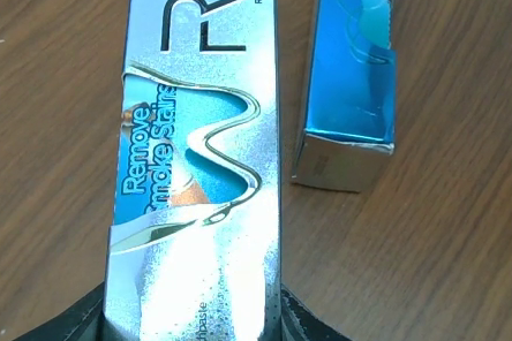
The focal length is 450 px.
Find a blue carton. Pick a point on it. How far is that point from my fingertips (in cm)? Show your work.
Where the fingertips would meet: at (195, 293), depth ≈ 14.8 cm
Blue carton: at (345, 141), depth ≈ 19.8 cm
Forward = object depth - fingertip depth = 19.8 - 14.8 = 5.0 cm
Right of the fingertips ≈ 6.3 cm
Down from the fingertips ≈ -5.9 cm
Total distance = sqrt(forward^2 + right^2 + down^2) = sqrt(5.0^2 + 6.3^2 + (-5.9)^2) = 10.0 cm
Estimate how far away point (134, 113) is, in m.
0.131
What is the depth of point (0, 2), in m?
0.283
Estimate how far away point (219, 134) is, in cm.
12.7
